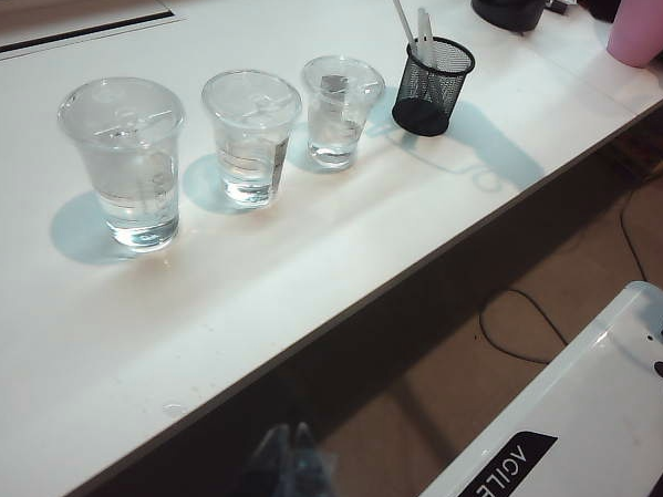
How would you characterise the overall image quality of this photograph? The image is somewhat soft and grainy, although the main objects remain recognisable.
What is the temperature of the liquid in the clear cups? The temperature of the liquid cannot be determined from the photograph.
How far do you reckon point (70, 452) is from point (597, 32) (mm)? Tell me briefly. They're about 1140mm apart.
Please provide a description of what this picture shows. The picture shows a white tabletop holding a row of clear cups containing a transparent liquid and a black mesh holder, with a white piece of equipment and a cable visible below.
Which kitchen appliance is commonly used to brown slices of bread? A toaster.
